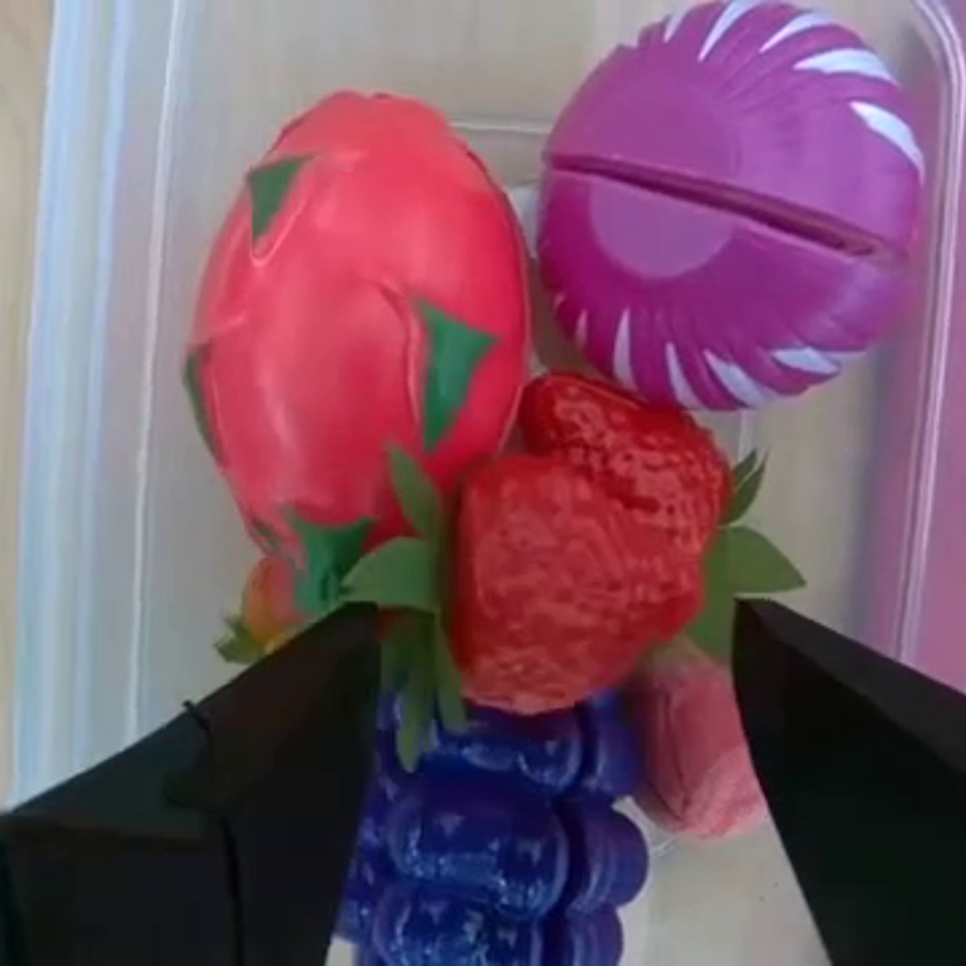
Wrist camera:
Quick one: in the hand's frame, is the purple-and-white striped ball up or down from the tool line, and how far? Up: 51 mm
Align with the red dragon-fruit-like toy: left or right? Left
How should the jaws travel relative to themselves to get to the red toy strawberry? Right: 2 mm / up: 9 mm / forward: 4 mm
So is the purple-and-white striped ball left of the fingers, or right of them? Right
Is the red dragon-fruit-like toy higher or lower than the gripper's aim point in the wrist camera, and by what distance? Up: 41 mm
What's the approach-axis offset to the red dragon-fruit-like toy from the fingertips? About 10 mm
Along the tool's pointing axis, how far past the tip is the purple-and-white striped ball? About 20 mm
